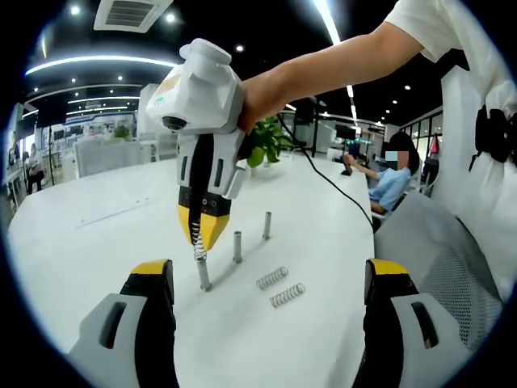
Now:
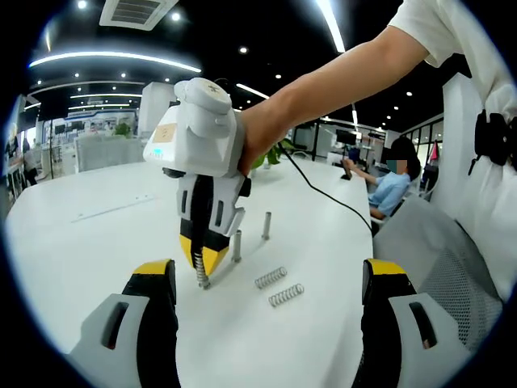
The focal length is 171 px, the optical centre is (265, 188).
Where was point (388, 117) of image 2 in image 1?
[388, 111]
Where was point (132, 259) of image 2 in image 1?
[132, 263]
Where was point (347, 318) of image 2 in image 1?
[350, 318]
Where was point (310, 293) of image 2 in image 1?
[312, 293]
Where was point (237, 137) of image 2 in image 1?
moved
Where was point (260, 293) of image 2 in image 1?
[261, 294]
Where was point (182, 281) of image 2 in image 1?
[181, 284]
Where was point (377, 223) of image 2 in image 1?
[378, 218]
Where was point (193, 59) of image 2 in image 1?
hidden
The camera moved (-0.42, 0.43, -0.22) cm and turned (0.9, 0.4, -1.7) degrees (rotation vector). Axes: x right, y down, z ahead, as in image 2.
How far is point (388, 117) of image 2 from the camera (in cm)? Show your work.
In image 1: (388, 111)
Lens distortion: too large to triangulate
Estimated depth ≈ 466.5 cm
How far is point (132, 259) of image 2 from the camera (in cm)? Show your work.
In image 1: (132, 263)
Lens distortion: too large to triangulate
Estimated depth ≈ 20.5 cm
